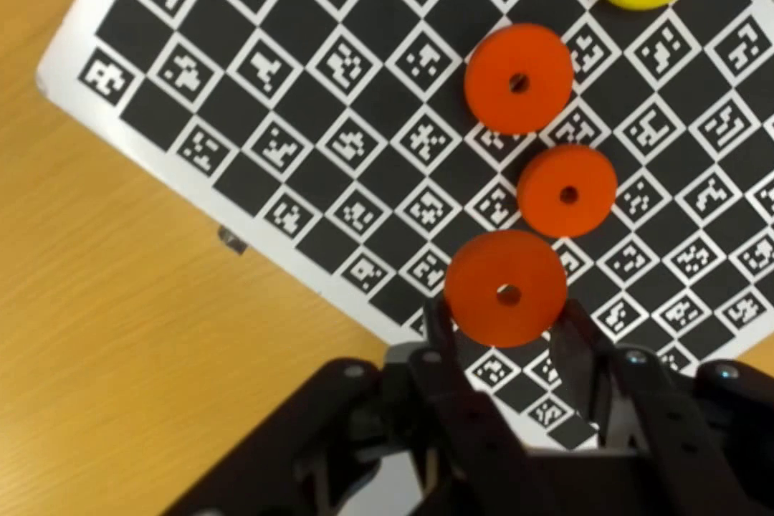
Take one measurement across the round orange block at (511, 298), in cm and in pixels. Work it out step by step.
Physical span ≈ 3.6 cm
Opposite edges: (480, 236), (532, 340)
Apparent span = √((532 - 480)² + (340 - 236)²) = 116 px
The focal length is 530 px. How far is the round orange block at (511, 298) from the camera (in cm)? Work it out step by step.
Distance from the camera = focal length × physical span / apparent span = 530 × 3.6 / 116 = 16.4 cm
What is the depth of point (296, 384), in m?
0.285
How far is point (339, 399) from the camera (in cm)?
10.8
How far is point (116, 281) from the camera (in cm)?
25.4
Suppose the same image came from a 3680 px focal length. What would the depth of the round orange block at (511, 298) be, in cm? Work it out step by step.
Distance from the camera = focal length × physical span / apparent span = 3680 × 3.6 / 116 = 114.2 cm
